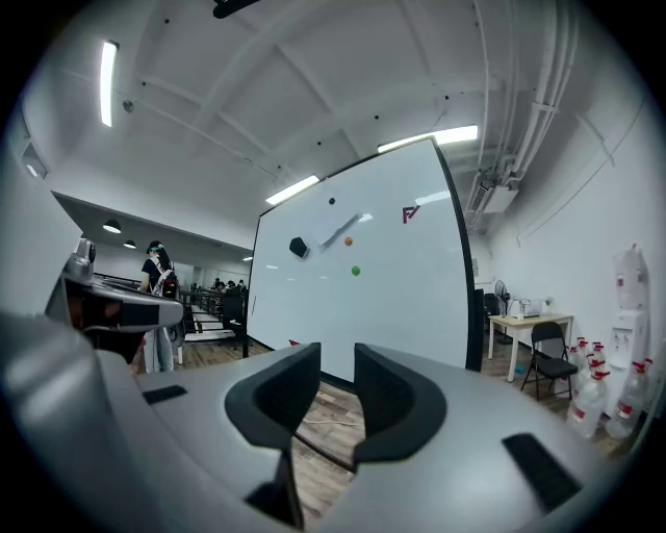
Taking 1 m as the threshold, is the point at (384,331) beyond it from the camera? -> no
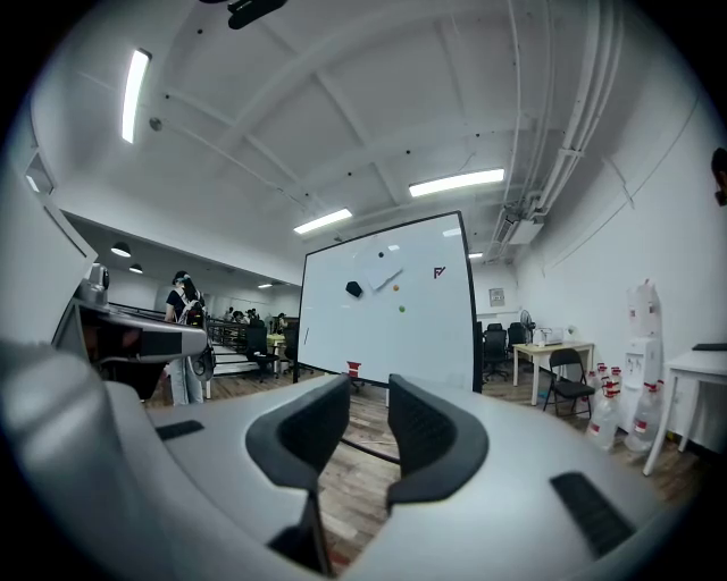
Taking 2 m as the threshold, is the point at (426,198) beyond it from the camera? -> yes
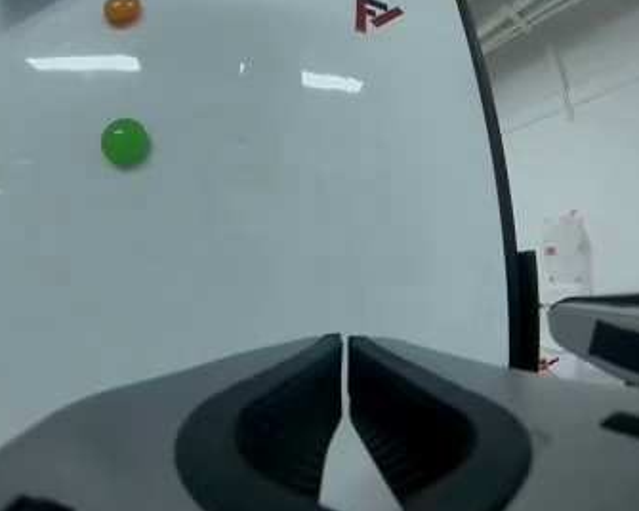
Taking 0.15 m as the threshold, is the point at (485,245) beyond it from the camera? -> yes
